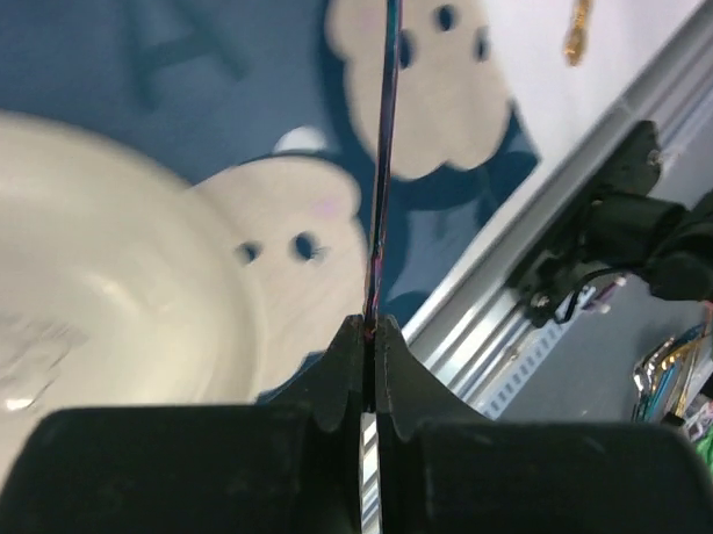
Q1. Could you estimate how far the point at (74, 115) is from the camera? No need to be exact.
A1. 17 cm

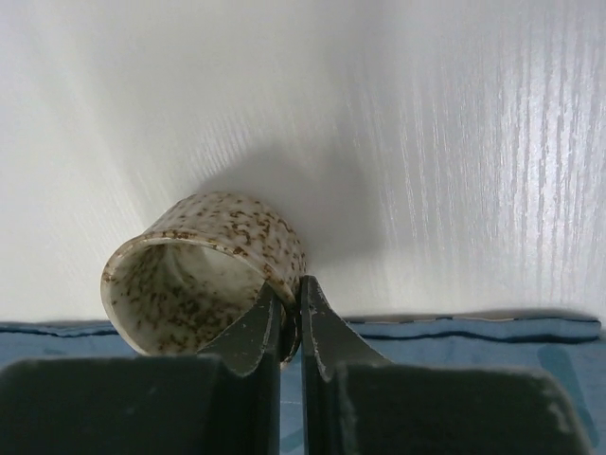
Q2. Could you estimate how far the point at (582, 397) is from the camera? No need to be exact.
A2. 15 cm

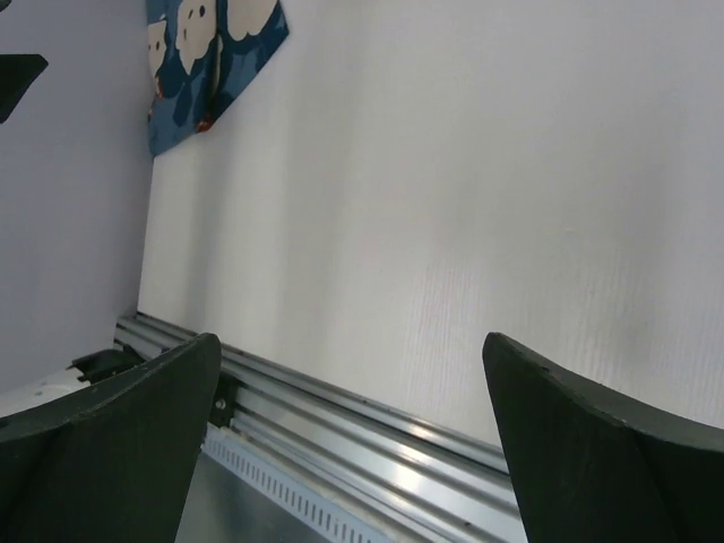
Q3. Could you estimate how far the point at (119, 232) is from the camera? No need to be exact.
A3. 82 cm

